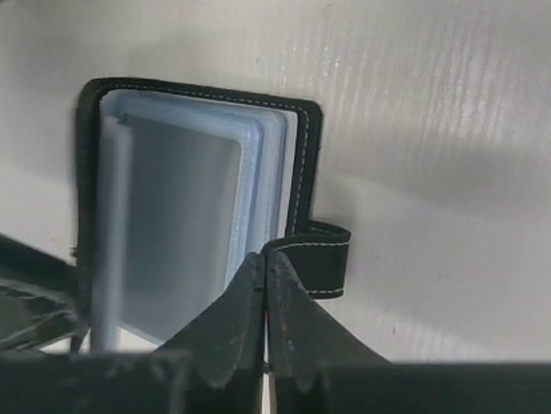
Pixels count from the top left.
Prompt: Of the two, the spot at (x=234, y=220) and the spot at (x=510, y=145), which is closest to the camera?
Response: The spot at (x=510, y=145).

Prompt: Of the two, the spot at (x=59, y=40) and the spot at (x=390, y=65), which is closest to the camera?
Response: The spot at (x=390, y=65).

Prompt: Of the two, the spot at (x=370, y=179) and the spot at (x=141, y=342), which is closest to the camera?
Response: The spot at (x=370, y=179).

Prompt: If I'm looking through this camera, how far away is the spot at (x=494, y=191)?
Response: 158 mm.

Prompt: Give the 3D distance separating the spot at (x=141, y=342) and the spot at (x=494, y=191).
Response: 161 mm.

Prompt: Estimate the real-world distance between the spot at (x=510, y=145) and the spot at (x=370, y=179).
Response: 44 mm.

